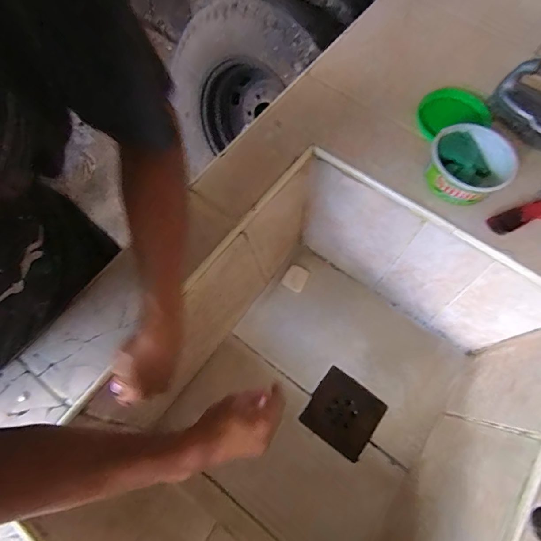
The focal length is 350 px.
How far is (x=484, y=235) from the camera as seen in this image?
0.493 metres

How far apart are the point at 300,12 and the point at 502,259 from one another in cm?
100.2

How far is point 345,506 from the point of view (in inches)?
20.24

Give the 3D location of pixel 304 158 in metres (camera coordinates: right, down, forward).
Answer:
(0.053, -0.175, 0.543)

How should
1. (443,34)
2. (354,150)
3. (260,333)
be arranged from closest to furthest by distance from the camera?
(354,150)
(260,333)
(443,34)

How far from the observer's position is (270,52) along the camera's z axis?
1.003 m

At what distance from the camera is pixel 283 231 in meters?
0.602

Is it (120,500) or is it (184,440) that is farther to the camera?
(120,500)

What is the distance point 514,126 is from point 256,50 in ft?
2.510

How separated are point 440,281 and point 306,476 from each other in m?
0.366

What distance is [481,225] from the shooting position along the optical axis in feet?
1.633

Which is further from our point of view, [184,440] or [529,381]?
[529,381]

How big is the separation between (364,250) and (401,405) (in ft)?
0.854

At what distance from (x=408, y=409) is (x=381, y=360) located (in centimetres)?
8.5

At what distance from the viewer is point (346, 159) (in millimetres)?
539

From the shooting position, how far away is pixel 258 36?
100.0 cm

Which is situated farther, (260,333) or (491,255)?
(260,333)

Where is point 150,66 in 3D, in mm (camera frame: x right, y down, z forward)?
(-157, -267, 457)

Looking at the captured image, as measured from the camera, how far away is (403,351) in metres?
0.591

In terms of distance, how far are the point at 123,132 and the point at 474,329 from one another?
1.989ft

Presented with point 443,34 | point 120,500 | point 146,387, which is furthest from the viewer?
point 443,34

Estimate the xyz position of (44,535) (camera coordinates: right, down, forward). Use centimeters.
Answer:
(-23.0, 27.0, 35.5)

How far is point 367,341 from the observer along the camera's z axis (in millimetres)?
599
